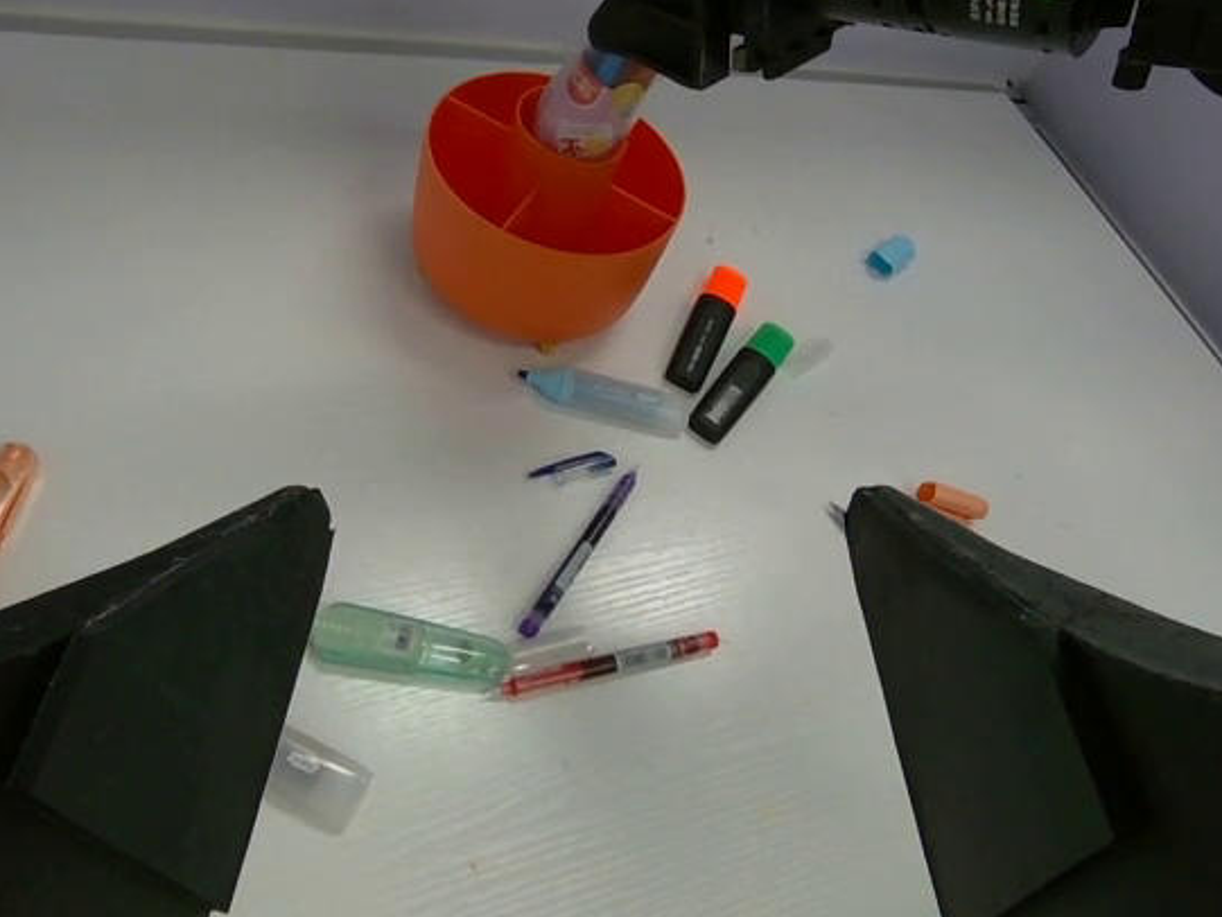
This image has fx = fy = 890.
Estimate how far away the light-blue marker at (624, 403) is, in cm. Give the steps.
Physical size ≈ 9.9 cm
Edges: (521, 378), (683, 418)
Apparent size = sqrt((683 - 521)^2 + (418 - 378)^2) = 167 px
Distance = focal length * physical size / apparent size = 890 * 9.9 / 167 = 52.8 cm
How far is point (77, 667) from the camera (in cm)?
8.3
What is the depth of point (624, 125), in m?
0.452
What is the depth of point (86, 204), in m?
0.484
